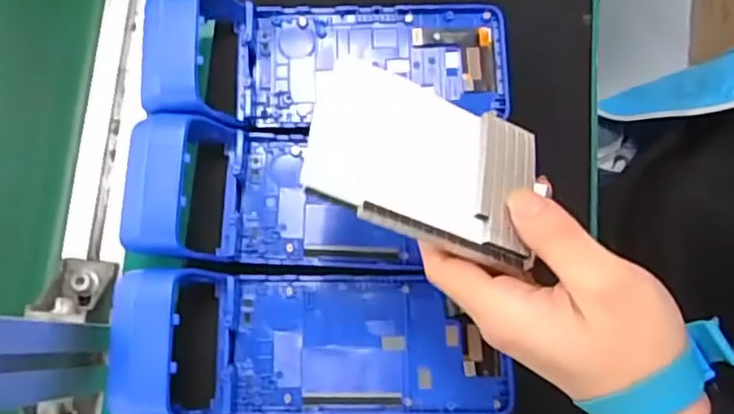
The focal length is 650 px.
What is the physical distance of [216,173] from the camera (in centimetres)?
40.9

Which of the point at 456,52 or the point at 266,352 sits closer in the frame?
the point at 266,352

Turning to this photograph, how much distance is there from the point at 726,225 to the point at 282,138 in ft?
0.857

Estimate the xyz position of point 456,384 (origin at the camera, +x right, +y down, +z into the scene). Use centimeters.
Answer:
(5.3, 10.4, 38.5)

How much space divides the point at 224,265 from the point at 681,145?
0.331 m

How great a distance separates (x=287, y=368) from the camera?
0.381 metres

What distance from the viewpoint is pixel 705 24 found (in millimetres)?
1205

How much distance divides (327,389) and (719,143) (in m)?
0.298

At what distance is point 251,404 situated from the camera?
374mm

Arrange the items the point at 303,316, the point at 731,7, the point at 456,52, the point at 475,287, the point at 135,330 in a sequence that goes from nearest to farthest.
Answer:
the point at 475,287, the point at 135,330, the point at 303,316, the point at 456,52, the point at 731,7

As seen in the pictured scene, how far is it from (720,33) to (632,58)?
193 millimetres

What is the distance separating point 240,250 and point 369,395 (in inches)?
4.53

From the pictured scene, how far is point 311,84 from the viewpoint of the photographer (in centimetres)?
41.9

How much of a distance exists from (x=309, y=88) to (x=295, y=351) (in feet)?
0.543

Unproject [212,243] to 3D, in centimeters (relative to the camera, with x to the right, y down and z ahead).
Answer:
(-9.5, 2.2, 39.9)

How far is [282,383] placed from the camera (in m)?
0.378

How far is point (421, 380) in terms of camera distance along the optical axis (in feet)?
1.265

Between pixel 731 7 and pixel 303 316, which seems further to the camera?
pixel 731 7

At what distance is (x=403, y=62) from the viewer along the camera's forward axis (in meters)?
0.426

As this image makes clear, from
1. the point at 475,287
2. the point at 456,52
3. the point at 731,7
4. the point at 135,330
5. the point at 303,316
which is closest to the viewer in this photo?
the point at 475,287

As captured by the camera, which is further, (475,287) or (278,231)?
(278,231)

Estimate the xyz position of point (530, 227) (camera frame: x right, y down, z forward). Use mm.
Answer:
(75, 10, 302)

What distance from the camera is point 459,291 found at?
0.984 feet
